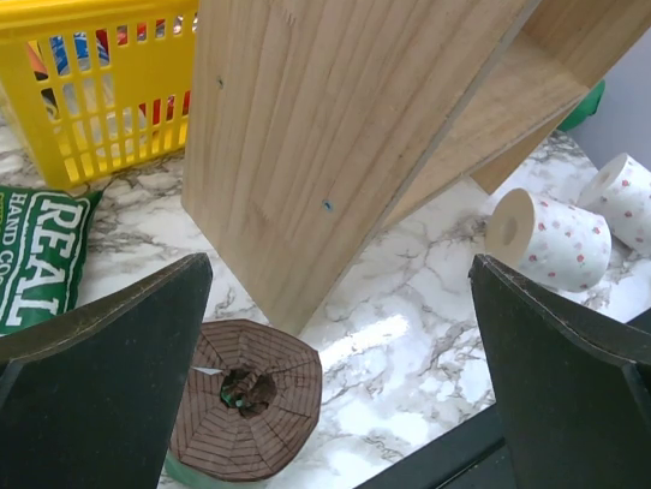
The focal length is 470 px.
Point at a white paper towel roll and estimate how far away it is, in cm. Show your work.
Pixel: (556, 243)
Edge pixels: (489, 221), (608, 262)
Span in the image = √((608 - 489)² + (262 - 221)²) = 126 px
Physical span ≈ 15.3 cm
Distance = focal length · physical span / span in the image = 470 · 15.3 / 126 = 57.1 cm
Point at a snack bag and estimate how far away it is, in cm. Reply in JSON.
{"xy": [28, 233], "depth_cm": 40.1}
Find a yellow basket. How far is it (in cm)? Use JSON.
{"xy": [117, 93], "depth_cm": 40.4}
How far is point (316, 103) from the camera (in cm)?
28.4
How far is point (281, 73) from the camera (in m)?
0.30
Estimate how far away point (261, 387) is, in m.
0.34
